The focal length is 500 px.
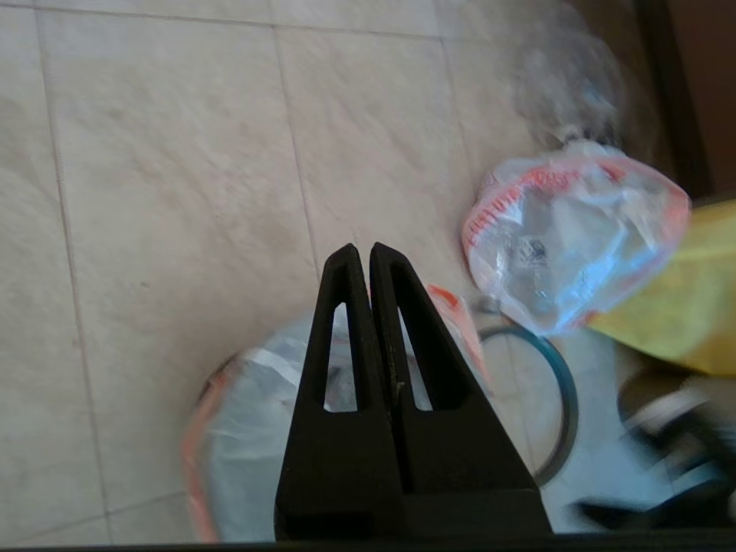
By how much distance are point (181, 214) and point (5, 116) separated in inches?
8.86

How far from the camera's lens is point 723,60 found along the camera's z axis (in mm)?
846

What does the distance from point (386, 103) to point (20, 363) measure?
0.620 meters

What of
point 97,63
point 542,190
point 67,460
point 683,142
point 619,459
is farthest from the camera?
point 683,142

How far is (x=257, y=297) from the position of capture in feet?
2.113

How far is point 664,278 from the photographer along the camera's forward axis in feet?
2.486

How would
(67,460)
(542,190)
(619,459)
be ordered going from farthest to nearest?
1. (619,459)
2. (542,190)
3. (67,460)

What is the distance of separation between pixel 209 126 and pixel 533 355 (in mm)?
606

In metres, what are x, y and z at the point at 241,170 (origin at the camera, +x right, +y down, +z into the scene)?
(-0.175, -0.144, 0.669)

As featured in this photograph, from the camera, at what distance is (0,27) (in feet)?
1.829

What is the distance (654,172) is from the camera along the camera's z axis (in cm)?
64.2

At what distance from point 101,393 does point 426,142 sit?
0.595 metres

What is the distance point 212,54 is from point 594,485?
2.915 ft

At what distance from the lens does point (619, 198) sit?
661 mm

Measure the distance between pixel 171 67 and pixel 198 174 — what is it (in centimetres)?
15.2

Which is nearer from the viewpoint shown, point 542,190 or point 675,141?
point 542,190

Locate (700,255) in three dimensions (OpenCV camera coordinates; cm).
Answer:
(45.0, -2.7, 71.5)

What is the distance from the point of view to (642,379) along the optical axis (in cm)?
88.5

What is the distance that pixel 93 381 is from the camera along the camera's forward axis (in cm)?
54.0

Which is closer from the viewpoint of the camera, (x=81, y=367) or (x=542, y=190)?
(x=81, y=367)

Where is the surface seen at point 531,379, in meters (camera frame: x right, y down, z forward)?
(0.260, 0.166, 0.823)

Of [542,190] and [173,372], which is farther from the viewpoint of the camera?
[542,190]

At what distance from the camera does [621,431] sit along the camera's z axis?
2.867 ft
